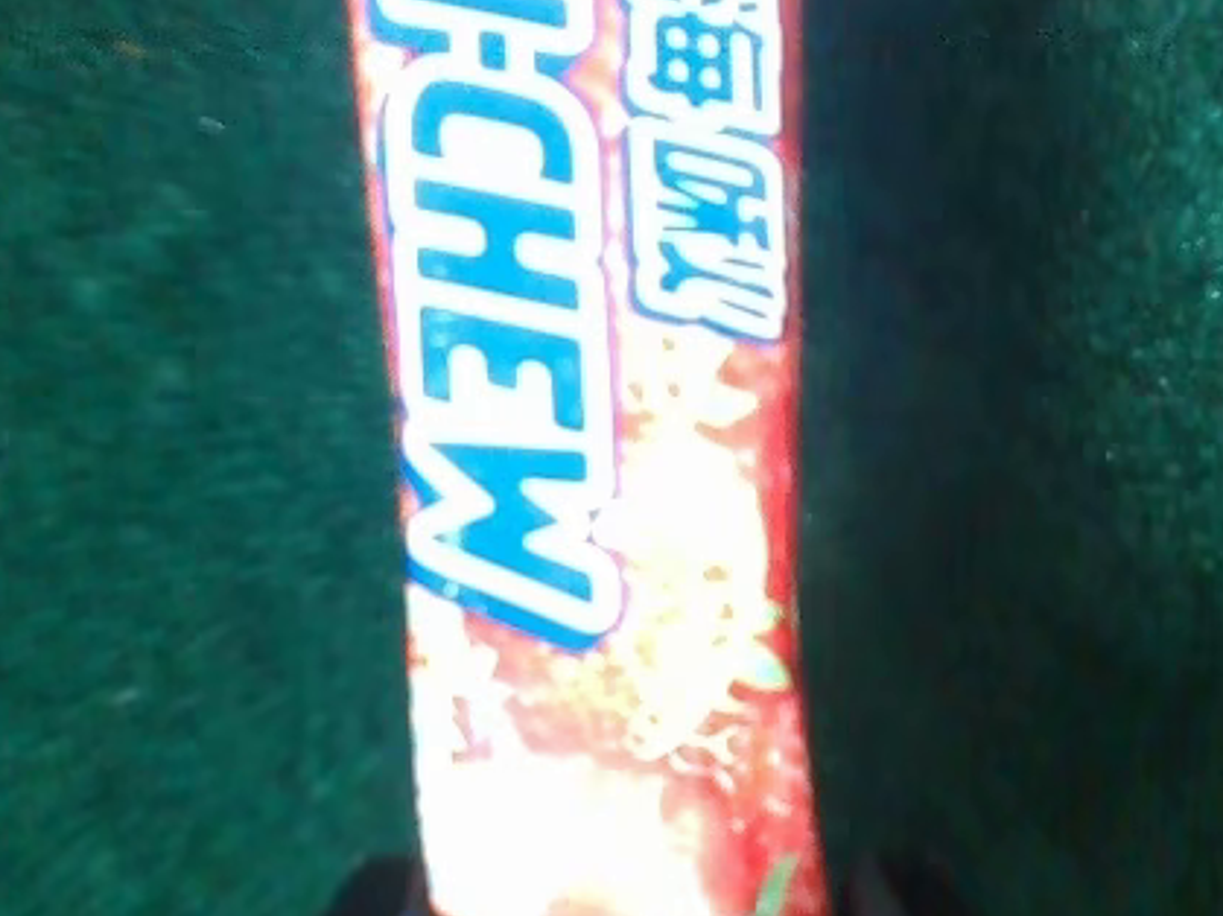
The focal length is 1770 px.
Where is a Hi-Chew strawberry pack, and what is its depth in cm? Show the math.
Position in the image: (573, 10)
Endpoints: (407, 542), (792, 529)
Span in the image = √((792 - 407)² + (542 - 529)²) = 385 px
Actual span ≈ 2.3 cm
Distance from the camera = focal length × actual span / span in the image = 1770 × 2.3 / 385 = 10.6 cm
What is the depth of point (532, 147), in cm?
10.6
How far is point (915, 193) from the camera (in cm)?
19.0
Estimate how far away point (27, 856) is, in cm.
20.7
